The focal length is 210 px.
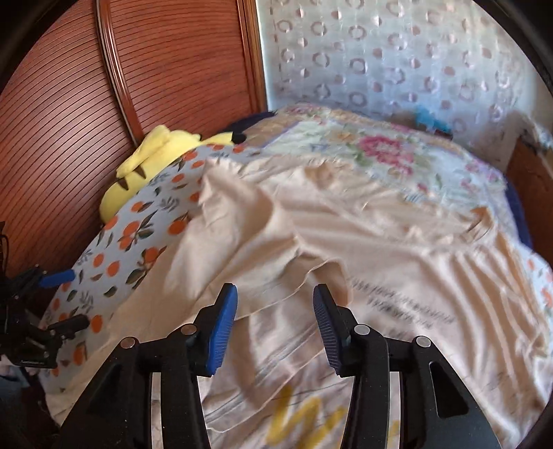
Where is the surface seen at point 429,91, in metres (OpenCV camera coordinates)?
(1.150, -1.080, 0.995)

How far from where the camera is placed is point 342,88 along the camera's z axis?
4.558 ft

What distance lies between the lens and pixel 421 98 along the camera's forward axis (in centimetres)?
107.3

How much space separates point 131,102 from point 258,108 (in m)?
0.67

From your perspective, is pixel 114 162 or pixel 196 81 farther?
pixel 196 81

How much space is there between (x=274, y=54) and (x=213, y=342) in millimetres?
2154

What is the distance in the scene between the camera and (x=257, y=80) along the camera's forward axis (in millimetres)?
857

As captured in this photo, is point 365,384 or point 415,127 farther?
point 415,127

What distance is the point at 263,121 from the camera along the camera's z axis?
35.26 inches

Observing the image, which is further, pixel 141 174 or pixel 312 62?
pixel 312 62

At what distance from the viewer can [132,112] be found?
455 millimetres

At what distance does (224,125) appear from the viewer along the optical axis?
81.9cm

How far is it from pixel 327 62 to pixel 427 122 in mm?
930

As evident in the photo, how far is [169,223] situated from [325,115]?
1099 millimetres

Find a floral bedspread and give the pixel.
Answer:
[380,149]

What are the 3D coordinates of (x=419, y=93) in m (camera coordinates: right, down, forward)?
(1.081, -1.075, 1.056)

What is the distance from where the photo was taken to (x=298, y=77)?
4.916 ft

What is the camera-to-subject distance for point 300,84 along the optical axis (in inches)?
60.87
